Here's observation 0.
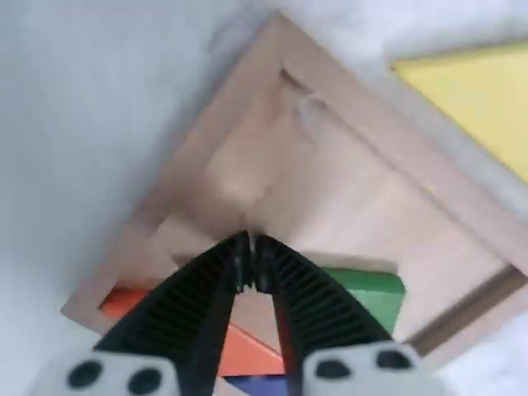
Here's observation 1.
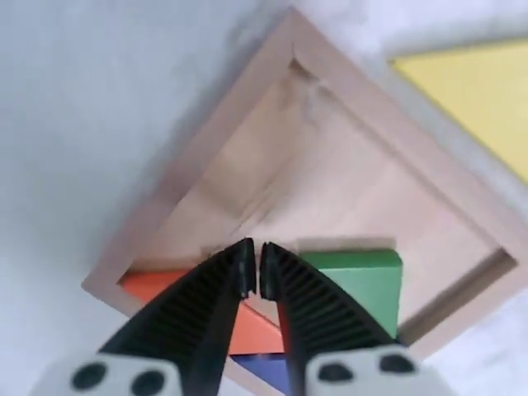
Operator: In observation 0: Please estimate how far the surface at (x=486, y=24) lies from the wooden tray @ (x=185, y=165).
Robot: around 3.4 inches
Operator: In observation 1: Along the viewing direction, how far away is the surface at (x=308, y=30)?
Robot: around 3.9 inches
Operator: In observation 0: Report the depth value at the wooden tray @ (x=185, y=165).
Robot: around 4.1 inches
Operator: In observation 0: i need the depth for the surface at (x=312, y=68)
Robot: around 3.6 inches
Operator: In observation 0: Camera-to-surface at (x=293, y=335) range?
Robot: around 3.4 inches
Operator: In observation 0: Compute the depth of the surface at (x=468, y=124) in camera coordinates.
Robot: around 3.8 inches
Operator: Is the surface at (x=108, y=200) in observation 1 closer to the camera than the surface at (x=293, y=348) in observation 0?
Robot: no
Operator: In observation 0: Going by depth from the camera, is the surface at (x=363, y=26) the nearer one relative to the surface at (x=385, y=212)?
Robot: yes
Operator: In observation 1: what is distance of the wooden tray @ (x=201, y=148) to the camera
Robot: around 4.5 inches
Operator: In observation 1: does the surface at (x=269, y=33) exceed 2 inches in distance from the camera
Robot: yes
